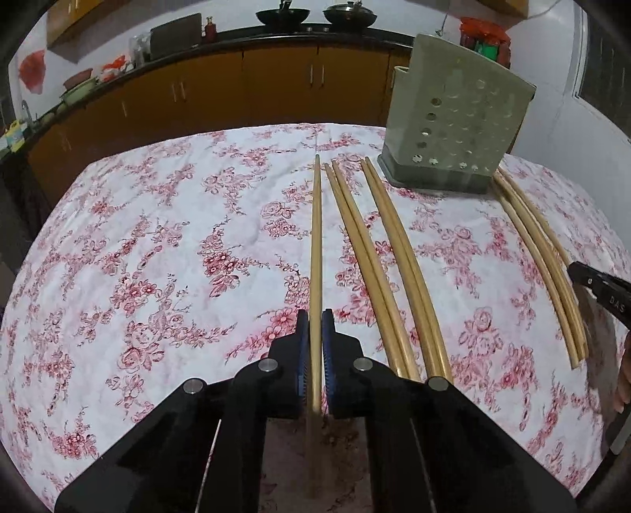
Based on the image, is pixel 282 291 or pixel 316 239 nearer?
pixel 282 291

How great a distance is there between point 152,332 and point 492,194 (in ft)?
1.145

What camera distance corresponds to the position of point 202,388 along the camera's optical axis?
0.061 metres

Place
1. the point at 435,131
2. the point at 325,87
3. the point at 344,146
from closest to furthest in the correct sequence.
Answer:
the point at 435,131 → the point at 344,146 → the point at 325,87

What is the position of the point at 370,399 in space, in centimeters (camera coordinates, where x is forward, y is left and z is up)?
(6.1, -1.6, -4.2)

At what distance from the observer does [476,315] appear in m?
0.133

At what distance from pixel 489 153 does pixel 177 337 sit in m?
0.303

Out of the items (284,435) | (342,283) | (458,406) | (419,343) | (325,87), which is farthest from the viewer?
(325,87)

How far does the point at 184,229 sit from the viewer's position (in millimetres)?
172

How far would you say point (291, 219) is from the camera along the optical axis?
0.180 meters

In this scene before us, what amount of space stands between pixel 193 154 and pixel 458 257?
296mm

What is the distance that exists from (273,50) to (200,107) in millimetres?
511

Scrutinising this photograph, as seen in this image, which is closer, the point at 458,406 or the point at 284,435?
the point at 458,406

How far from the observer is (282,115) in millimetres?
1185

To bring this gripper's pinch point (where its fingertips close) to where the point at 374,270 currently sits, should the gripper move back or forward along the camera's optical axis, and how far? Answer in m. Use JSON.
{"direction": "forward", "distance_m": 0.020}

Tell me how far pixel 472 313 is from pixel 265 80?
1.341m

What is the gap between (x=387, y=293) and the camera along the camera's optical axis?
13.9cm

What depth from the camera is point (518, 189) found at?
0.771 feet

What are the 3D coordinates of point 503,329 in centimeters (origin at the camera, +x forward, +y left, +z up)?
(12.5, -12.9, -5.0)

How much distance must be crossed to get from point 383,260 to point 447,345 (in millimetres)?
70

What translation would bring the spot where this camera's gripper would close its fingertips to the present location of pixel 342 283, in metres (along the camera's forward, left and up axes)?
(0.017, -0.017, 0.018)

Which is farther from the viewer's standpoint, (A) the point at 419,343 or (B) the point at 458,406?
(A) the point at 419,343

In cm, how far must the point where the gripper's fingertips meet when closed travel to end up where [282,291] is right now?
2.7

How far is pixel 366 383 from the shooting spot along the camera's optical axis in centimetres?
6.7

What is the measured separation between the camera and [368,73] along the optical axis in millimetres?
1006

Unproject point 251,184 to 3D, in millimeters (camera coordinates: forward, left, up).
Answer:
(207, 57, 64)

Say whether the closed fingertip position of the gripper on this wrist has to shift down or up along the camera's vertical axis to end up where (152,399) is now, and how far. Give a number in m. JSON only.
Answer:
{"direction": "down", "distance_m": 0.044}
